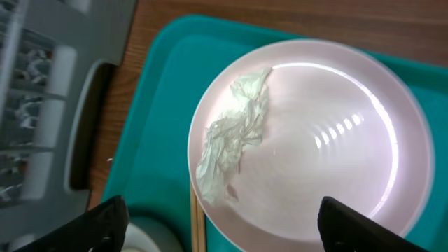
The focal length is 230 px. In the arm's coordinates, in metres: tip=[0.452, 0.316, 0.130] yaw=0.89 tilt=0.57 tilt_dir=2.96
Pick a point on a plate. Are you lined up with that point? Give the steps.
Plate: pixel (344, 150)
Going straight down, the gripper lands at: (261, 170)
Gap right in the picture ≈ 0.073 m
Gap up in the picture ≈ 0.020 m
Picture right, in the arm's axes = (cos(yaw), sin(yaw)) = (cos(0.89), sin(0.89)) = (0.629, 0.777)
Picture up, in the arm's axes = (-sin(yaw), cos(yaw)) = (-0.777, 0.629)
Move = gap right · picture right + gap up · picture up = 0.073 · (0.629, 0.777) + 0.020 · (-0.777, 0.629) = (0.030, 0.069) m
Goal = tip + move = (0.452, 0.316) + (0.030, 0.069) = (0.482, 0.385) m
Length of the move = √(0.030² + 0.069²) = 0.075 m
Lined up (within 0.02 m)? 0.075 ≥ 0.02, so no
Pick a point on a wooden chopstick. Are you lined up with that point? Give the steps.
Wooden chopstick: pixel (198, 217)
Going straight down, the gripper lands at: (261, 170)
Gap right in the picture ≈ -0.064 m
Gap up in the picture ≈ -0.052 m
Picture right, in the arm's axes = (cos(yaw), sin(yaw)) = (cos(0.89), sin(0.89)) = (0.629, 0.777)
Picture up, in the arm's axes = (-sin(yaw), cos(yaw)) = (-0.777, 0.629)
Move = gap right · picture right + gap up · picture up = -0.064 · (0.629, 0.777) + (-0.052) · (-0.777, 0.629) = (0.000, -0.082) m
Goal = tip + move = (0.452, 0.316) + (0.000, -0.082) = (0.452, 0.234) m
Length of the move = √(0.000² + (-0.082)²) = 0.082 m
Lined up (within 0.02 m)? 0.082 ≥ 0.02, so no
